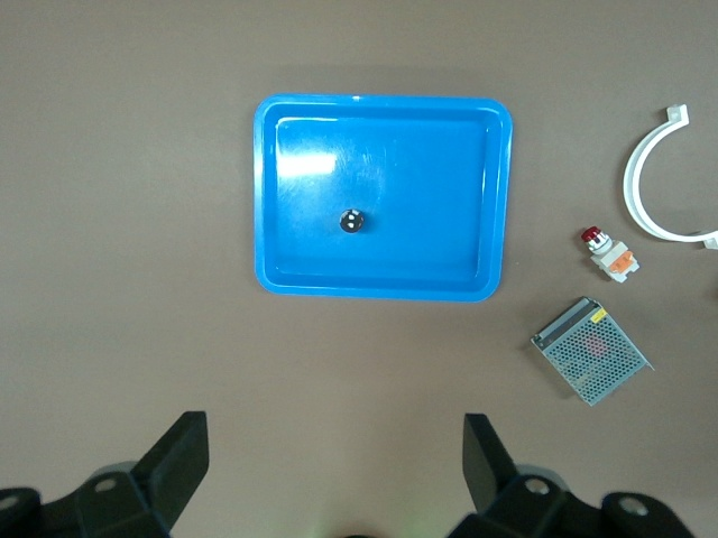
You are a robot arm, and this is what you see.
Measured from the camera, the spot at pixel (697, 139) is 0.570m away.
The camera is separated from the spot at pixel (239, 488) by 0.685m.
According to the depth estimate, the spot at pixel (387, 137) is 0.585m from the camera.
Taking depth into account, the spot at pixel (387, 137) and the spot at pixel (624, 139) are 0.315m apart.
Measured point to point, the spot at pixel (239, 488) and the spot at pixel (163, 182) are 0.483m apart.
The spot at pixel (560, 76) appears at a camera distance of 0.564m.
